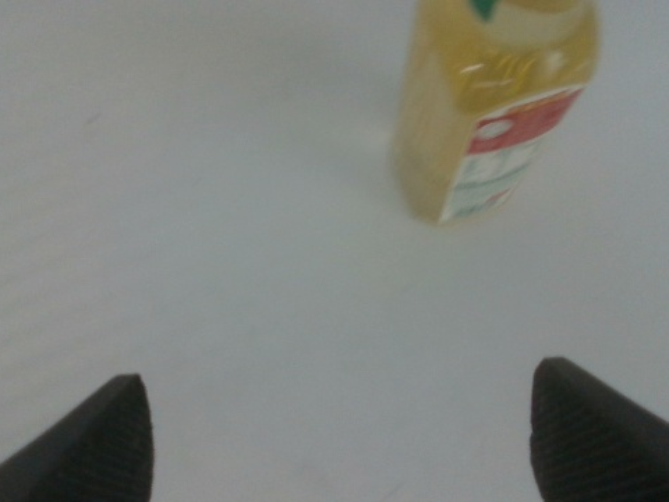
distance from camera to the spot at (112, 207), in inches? Close to 14.0 in.
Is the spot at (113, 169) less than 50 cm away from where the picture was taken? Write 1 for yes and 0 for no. 1
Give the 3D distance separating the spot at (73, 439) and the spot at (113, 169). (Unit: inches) Roughly 11.8 in.
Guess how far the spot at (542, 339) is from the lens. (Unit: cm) 32.1 cm, roughly.
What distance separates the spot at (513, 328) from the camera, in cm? Around 32.3 cm.
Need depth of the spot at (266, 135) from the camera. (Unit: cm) It's 36.8 cm away.
